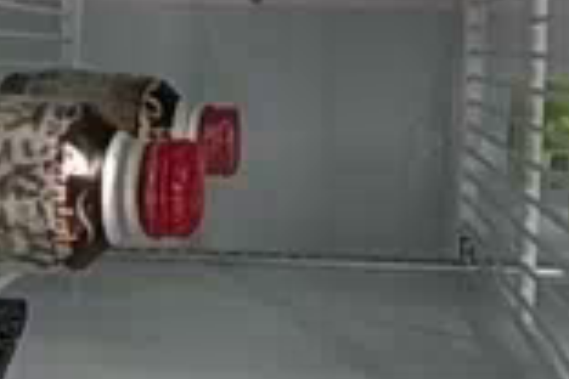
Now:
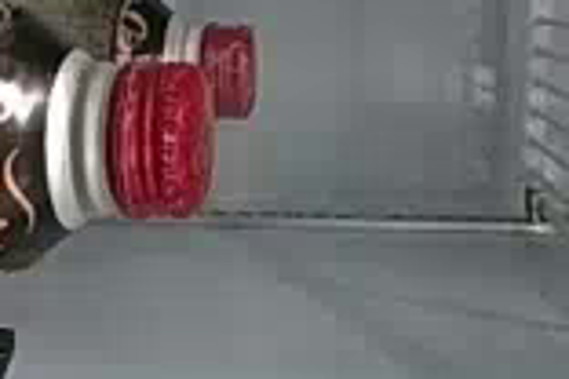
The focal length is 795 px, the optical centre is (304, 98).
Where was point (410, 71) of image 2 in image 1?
[371, 140]
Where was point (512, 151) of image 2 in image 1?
[452, 207]
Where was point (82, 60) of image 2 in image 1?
[124, 138]
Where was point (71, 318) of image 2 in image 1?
[98, 323]
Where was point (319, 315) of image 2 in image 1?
[284, 325]
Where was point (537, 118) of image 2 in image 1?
[470, 181]
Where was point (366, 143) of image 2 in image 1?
[335, 198]
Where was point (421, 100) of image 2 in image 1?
[380, 163]
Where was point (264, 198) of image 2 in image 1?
[251, 241]
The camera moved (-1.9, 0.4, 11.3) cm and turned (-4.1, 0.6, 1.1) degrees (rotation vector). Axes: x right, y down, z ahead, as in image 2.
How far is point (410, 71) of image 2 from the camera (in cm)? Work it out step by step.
Match in image 1: (371, 140)
Lens distortion: small
Corrected for the turn = (371, 140) rotated by (4.1, -0.6, -1.1) degrees = (363, 82)
Disparity in x = 363 − 410 = -47 px
Pixels from centre = 363 − 304 = 59 px
Depth = (focal length × move right − pixels from centre × move ahead) / disparity = (795 × (-1.9) − 59 × 11.3) / (-47) = (-1510.5 − 666.7) / (-47) = -2177.2 / (-47) = 46.3 cm
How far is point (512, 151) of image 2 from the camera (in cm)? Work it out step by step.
Match in image 1: (452, 207)
Lens distortion: small
Corrected for the turn = (452, 207) rotated by (4.1, -0.6, -1.1) degrees = (444, 147)
Disparity in x = 444 − 512 = -68 px
Pixels from centre = 444 − 304 = 140 px
Depth = (focal length × move right − pixels from centre × move ahead) / disparity = (795 × (-1.9) − 140 × 11.3) / (-68) = (-1510.5 − 1582) / (-68) = -3092.5 / (-68) = 45.5 cm
